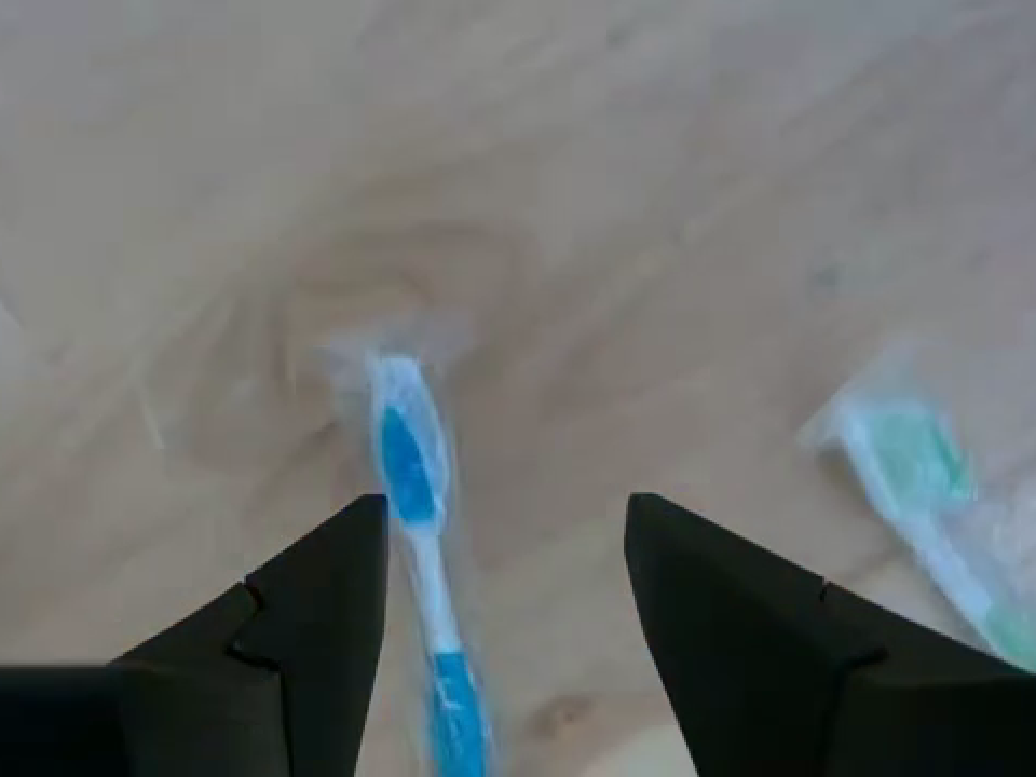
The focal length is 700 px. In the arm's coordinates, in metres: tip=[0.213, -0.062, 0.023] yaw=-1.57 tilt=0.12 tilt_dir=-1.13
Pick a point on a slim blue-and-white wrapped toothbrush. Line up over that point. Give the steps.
Slim blue-and-white wrapped toothbrush: pixel (417, 519)
Going straight down, the gripper lands at: (467, 432)
Offset right in the picture ~ -0.011 m
Offset up in the picture ~ -0.020 m
Picture right, in the arm's axes = (cos(yaw), sin(yaw)) = (cos(-1.57), sin(-1.57)) = (0.001, -1.000)
Picture up, in the arm's axes = (-sin(yaw), cos(yaw)) = (1.000, 0.001)
Move = offset right * picture right + offset up * picture up = -0.011 * (0.001, -1.000) + (-0.020) * (1.000, 0.001) = (-0.020, 0.011) m
Goal = tip + move = (0.213, -0.062) + (-0.020, 0.011) = (0.193, -0.051) m
Length of the move = sqrt((-0.020)**2 + 0.011**2) = 0.023 m
Lined up already (within 0.02 m)? 0.023 >= 0.02, so no
